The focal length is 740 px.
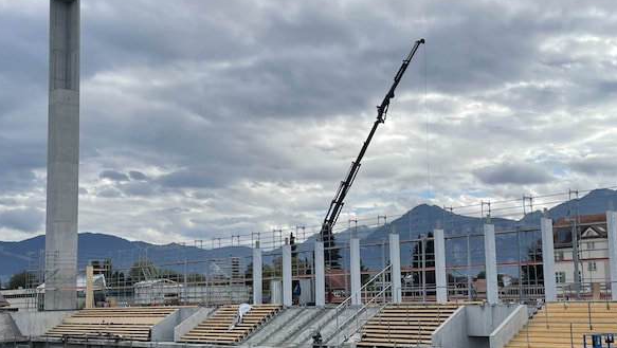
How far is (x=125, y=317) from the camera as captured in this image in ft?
151

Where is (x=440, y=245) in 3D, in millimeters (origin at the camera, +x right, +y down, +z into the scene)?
(5996, 3262, 33508)

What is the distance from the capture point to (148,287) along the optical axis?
5338cm

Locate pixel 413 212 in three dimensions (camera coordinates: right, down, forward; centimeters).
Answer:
(586, 213, 4135)

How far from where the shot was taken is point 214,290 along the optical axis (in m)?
51.4

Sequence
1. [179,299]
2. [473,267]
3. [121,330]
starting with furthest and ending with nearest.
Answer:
[179,299], [121,330], [473,267]

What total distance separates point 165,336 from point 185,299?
22.7ft

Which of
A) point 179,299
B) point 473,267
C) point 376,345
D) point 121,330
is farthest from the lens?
point 179,299

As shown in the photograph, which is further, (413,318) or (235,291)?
(235,291)

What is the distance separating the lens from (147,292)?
55475mm

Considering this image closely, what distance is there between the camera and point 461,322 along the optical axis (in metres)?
29.5

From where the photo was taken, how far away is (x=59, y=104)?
2129 inches

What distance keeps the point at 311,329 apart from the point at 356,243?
17.7 feet

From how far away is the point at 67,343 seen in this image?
138 feet

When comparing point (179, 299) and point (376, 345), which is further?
point (179, 299)

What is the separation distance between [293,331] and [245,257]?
42.2ft

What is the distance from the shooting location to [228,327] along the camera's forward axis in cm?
3873

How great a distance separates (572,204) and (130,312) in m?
28.0

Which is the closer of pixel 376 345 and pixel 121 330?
pixel 376 345

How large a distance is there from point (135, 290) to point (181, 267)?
435 cm

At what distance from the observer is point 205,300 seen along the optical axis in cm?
4942

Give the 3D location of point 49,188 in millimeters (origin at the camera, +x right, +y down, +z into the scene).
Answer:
(-18627, 1066, 53223)

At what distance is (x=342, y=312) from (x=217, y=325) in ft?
26.4
